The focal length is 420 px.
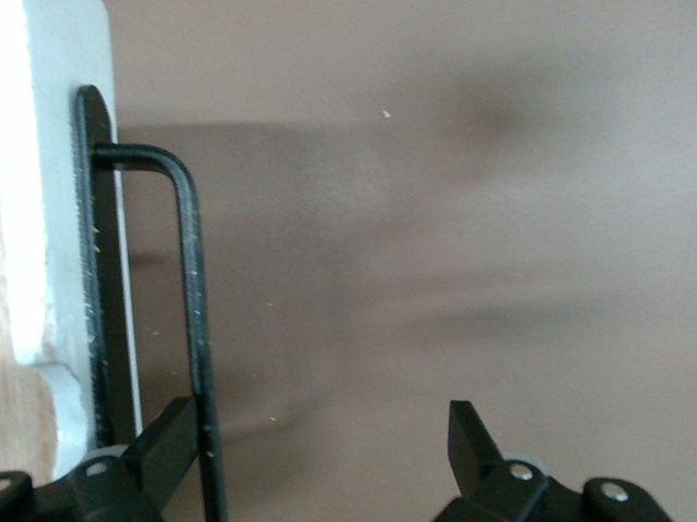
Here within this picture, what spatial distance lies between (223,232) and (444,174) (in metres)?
0.171

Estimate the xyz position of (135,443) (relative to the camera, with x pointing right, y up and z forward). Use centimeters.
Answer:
(-6.0, -5.0, 11.7)

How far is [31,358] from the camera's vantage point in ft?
0.396

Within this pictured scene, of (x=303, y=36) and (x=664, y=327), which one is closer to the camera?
(x=303, y=36)

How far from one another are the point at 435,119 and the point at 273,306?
0.188m

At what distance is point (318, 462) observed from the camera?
11.86 inches

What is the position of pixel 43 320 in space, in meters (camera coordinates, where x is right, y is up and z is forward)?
(-0.089, -0.016, 0.121)

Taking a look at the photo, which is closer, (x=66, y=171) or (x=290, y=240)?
(x=66, y=171)

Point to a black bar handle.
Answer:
(192, 326)

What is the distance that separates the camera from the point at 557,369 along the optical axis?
1.108 feet

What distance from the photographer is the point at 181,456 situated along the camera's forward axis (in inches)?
5.31

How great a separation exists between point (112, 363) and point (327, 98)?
240 millimetres

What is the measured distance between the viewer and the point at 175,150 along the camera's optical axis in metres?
0.291

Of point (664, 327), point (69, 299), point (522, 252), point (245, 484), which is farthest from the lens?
point (664, 327)

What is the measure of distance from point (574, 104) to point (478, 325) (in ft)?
0.662

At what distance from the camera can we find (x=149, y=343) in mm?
283

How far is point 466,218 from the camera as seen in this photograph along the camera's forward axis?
1.076 feet

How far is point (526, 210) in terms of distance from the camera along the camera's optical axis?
33.7 cm
